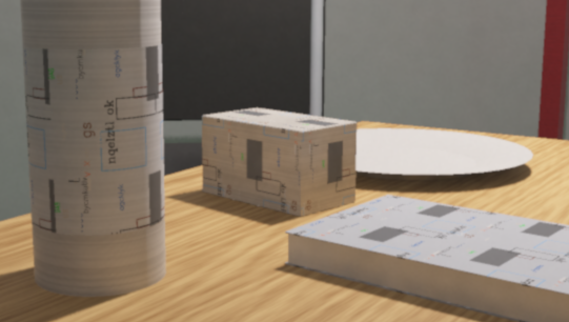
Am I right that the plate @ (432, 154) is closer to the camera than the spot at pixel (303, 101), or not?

yes

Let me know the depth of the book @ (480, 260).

55 centimetres

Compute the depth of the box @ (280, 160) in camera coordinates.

74 centimetres

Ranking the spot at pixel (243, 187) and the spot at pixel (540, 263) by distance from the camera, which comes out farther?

the spot at pixel (243, 187)

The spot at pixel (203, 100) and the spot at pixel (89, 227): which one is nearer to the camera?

the spot at pixel (89, 227)

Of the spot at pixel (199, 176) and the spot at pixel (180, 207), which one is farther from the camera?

the spot at pixel (199, 176)

